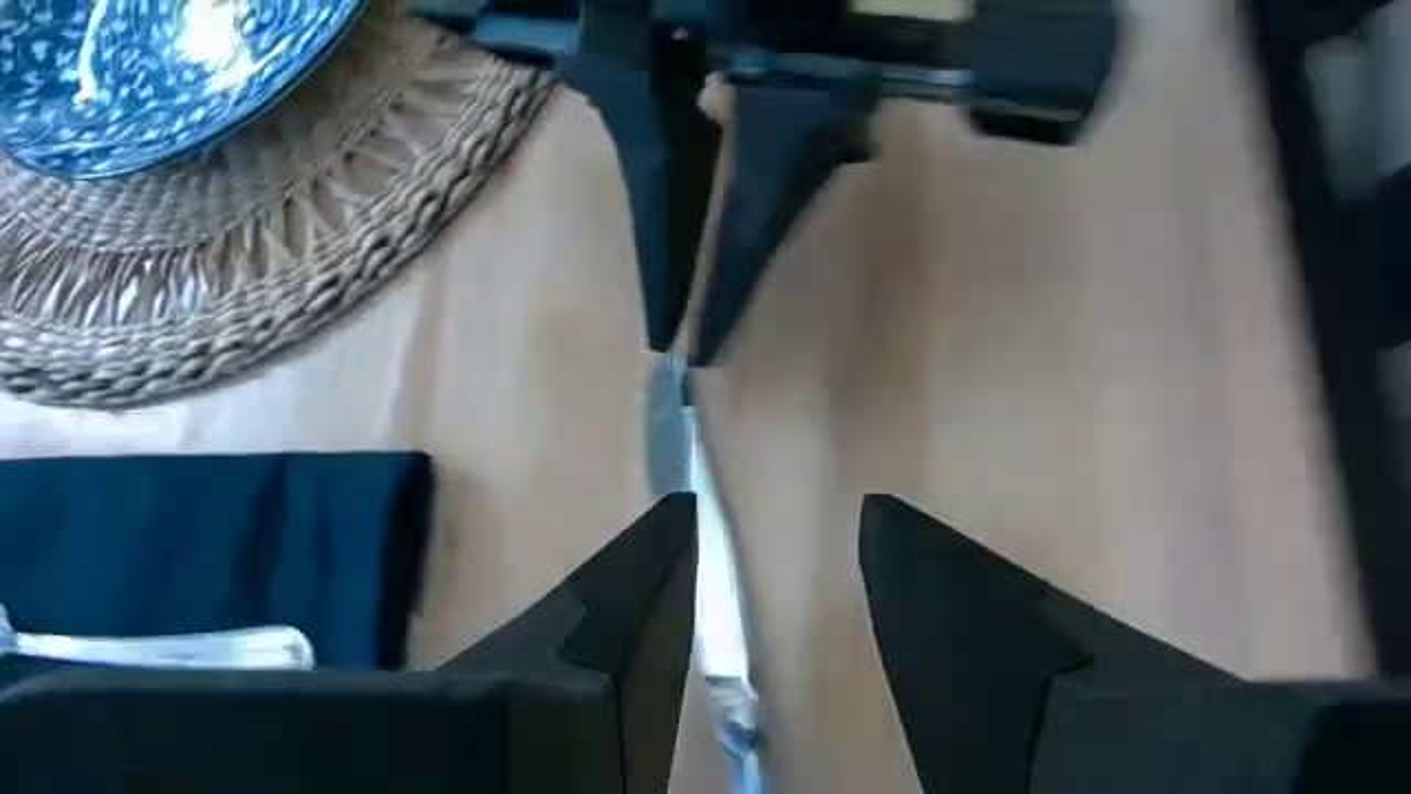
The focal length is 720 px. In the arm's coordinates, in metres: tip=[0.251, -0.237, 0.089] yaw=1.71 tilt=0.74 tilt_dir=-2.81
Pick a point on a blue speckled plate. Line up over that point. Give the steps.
Blue speckled plate: pixel (135, 76)
Where the gripper would land: (809, 597)
Gap right in the picture ≈ -0.291 m
Gap up in the picture ≈ 0.235 m
Picture right, in the arm's axes = (cos(yaw), sin(yaw)) = (cos(1.71), sin(1.71)) = (-0.139, 0.990)
Picture up, in the arm's axes = (-sin(yaw), cos(yaw)) = (-0.990, -0.139)
Move = gap right * picture right + gap up * picture up = -0.291 * (-0.139, 0.990) + 0.235 * (-0.990, -0.139) = (-0.192, -0.321) m
Target = tip + move = (0.251, -0.237) + (-0.192, -0.321) = (0.059, -0.558) m
Distance to move = sqrt((-0.192)^2 + (-0.321)^2) = 0.374 m
Lined up already (within 0.02 m)? 0.374 >= 0.02, so no
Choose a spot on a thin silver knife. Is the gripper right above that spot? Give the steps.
Thin silver knife: pixel (677, 462)
Where the gripper would land: (809, 597)
Gap right in the picture ≈ -0.039 m
Gap up in the picture ≈ 0.042 m
Picture right, in the arm's axes = (cos(yaw), sin(yaw)) = (cos(1.71), sin(1.71)) = (-0.139, 0.990)
Picture up, in the arm's axes = (-sin(yaw), cos(yaw)) = (-0.990, -0.139)
Move = gap right * picture right + gap up * picture up = -0.039 * (-0.139, 0.990) + 0.042 * (-0.990, -0.139) = (-0.036, -0.044) m
Target = tip + move = (0.251, -0.237) + (-0.036, -0.044) = (0.215, -0.281) m
Distance to move = sqrt((-0.036)^2 + (-0.044)^2) = 0.057 m
Lined up (within 0.02 m)? 0.057 >= 0.02, so no
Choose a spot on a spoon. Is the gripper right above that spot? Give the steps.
Spoon: pixel (267, 647)
Where the gripper would land: (809, 597)
Gap right in the picture ≈ -0.166 m
Gap up in the picture ≈ -0.012 m
Picture right, in the arm's axes = (cos(yaw), sin(yaw)) = (cos(1.71), sin(1.71)) = (-0.139, 0.990)
Picture up, in the arm's axes = (-sin(yaw), cos(yaw)) = (-0.990, -0.139)
Move = gap right * picture right + gap up * picture up = -0.166 * (-0.139, 0.990) + (-0.012) * (-0.990, -0.139) = (0.035, -0.163) m
Target = tip + move = (0.251, -0.237) + (0.035, -0.163) = (0.286, -0.400) m
Distance to move = sqrt(0.035^2 + (-0.163)^2) = 0.167 m
Lined up (within 0.02 m)? 0.167 >= 0.02, so no
